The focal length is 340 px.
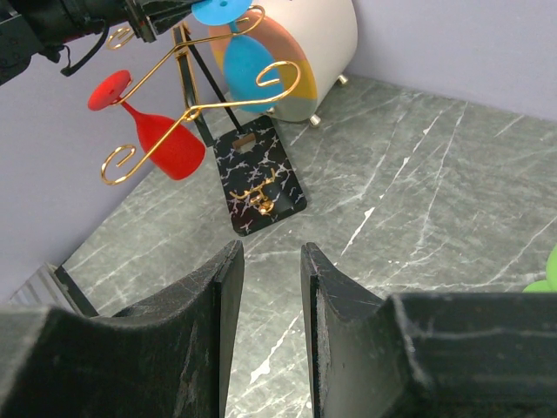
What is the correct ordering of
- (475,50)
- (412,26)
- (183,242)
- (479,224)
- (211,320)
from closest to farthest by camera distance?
(211,320), (479,224), (475,50), (412,26), (183,242)

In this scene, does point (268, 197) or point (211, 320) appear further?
point (268, 197)

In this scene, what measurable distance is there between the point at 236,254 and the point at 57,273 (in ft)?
2.535

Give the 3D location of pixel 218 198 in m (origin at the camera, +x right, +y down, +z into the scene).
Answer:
(-0.135, -0.017, 0.689)

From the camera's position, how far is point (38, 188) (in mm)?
672

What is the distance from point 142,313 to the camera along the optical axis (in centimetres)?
7.1

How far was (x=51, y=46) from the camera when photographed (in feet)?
1.270

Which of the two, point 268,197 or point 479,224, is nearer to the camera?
point 479,224

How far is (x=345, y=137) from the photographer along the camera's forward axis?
0.667m

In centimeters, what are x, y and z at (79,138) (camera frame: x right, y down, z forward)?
(-41.8, -13.9, 69.1)

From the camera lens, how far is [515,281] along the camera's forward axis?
1.458 ft

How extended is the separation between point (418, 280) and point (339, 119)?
0.362m

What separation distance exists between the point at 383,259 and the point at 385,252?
1.3cm

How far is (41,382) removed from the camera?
0.033 m

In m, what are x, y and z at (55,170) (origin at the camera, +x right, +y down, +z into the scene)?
(-0.462, -0.073, 0.682)

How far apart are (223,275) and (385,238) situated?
46.6 cm

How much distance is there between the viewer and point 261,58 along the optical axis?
474mm

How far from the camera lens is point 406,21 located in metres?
0.577

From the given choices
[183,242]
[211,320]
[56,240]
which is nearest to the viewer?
[211,320]

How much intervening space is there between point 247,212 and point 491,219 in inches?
15.36

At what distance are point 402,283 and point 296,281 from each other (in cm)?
16.0

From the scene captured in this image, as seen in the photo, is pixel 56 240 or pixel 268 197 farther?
pixel 56 240

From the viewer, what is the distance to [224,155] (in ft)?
2.362
